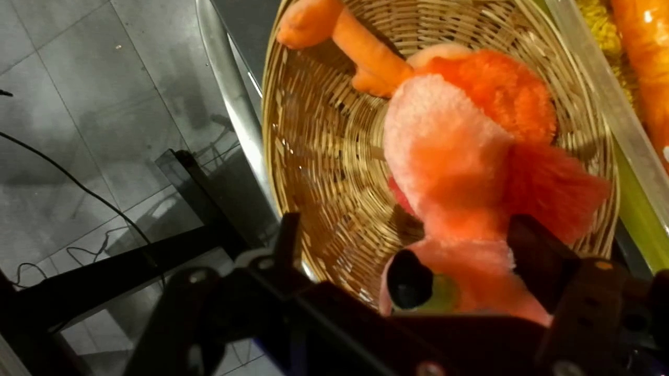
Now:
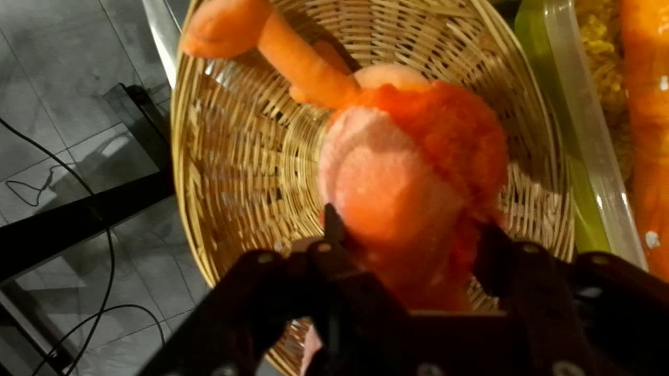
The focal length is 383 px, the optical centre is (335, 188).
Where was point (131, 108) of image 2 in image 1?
[180, 170]
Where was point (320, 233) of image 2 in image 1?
[381, 210]
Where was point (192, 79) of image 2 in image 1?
[278, 66]
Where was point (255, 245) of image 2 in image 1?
[326, 215]
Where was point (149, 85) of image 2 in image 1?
[194, 149]
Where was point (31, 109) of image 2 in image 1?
[91, 180]
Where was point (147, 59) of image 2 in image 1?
[193, 126]
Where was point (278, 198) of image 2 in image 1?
[342, 178]
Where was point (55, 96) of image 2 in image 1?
[112, 167]
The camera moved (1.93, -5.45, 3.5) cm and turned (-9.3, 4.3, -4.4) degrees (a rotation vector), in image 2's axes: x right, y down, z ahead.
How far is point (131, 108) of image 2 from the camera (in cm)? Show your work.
In image 1: (180, 170)
Lens distortion: small
Corrected for the turn = (180, 170) rotated by (9.3, -4.3, 4.4) degrees = (146, 91)
Shift in y = 91 - 108 = -17 px
Pixels from centre = 91 - 188 = -97 px
Depth = (focal length · move down - pixels from centre · move ahead) / shift = (383 · (-5.45) - (-97) · 3.5) / (-17) = (-2087.35 - (-339.5)) / (-17) = -1747.85 / (-17) = 102.8 cm
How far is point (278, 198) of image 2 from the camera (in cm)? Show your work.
In image 1: (342, 178)
Lens distortion: small
Corrected for the turn = (342, 178) rotated by (9.3, -4.3, 4.4) degrees = (316, 114)
Shift in y = 114 - 198 = -84 px
Pixels from centre = 114 - 188 = -74 px
Depth = (focal length · move down - pixels from centre · move ahead) / shift = (383 · (-5.45) - (-74) · 3.5) / (-84) = (-2087.35 - (-259)) / (-84) = -1828.35 / (-84) = 21.8 cm
